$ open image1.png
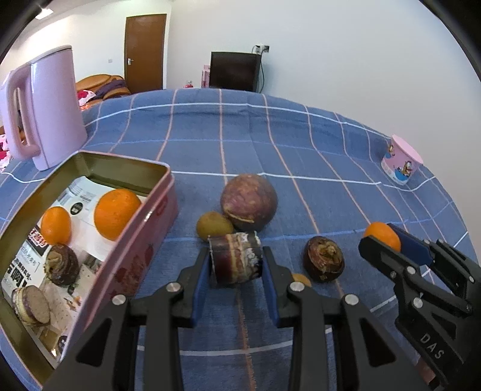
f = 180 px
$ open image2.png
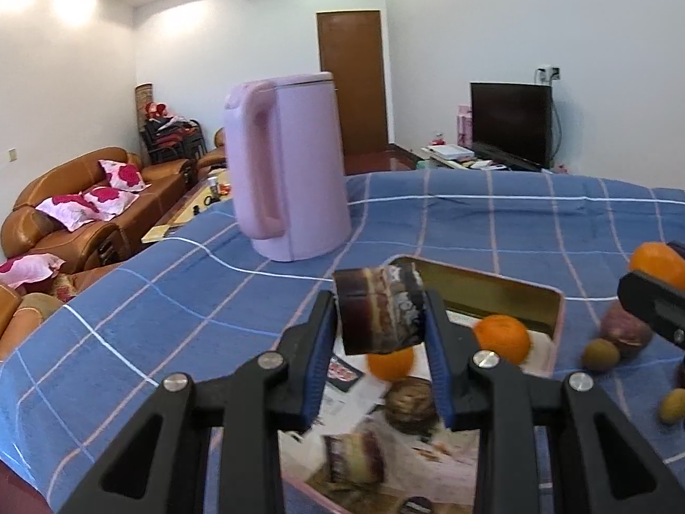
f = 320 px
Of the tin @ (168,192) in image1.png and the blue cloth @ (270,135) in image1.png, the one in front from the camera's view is the tin.
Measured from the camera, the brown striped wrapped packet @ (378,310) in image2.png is 10 cm away.
